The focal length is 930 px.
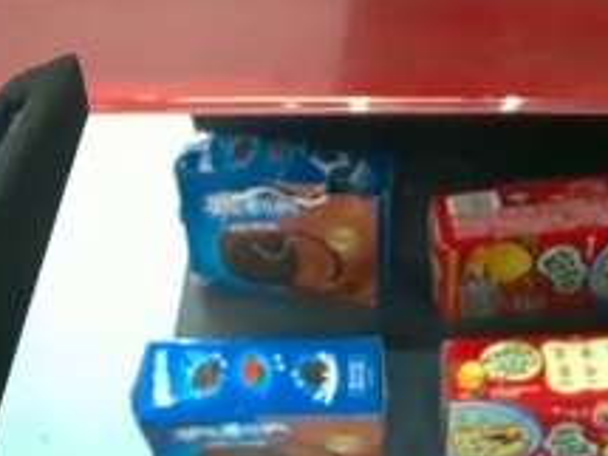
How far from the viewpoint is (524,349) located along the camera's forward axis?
0.494m

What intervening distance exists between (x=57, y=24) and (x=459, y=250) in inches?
13.67

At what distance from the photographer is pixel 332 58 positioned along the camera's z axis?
237 mm

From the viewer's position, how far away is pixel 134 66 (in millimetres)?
245

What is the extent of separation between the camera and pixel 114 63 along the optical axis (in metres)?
0.244

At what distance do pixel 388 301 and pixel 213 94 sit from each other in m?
0.374

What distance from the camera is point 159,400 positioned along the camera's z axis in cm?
49.5

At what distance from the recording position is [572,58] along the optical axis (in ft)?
0.758

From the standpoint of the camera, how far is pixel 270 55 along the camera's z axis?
0.238 metres

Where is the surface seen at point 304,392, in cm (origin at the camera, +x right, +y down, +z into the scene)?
(0.1, 8.4, 48.9)

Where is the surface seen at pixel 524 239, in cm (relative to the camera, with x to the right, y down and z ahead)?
(12.9, 0.6, 53.6)

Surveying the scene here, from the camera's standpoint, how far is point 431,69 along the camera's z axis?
236 millimetres

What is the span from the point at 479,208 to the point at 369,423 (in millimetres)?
144

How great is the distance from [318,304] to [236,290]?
0.181 ft

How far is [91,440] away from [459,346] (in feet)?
2.609

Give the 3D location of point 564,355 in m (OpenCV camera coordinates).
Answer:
(0.138, 0.067, 0.490)

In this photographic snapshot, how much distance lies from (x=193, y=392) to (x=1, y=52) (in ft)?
0.933

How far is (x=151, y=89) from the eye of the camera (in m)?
0.248
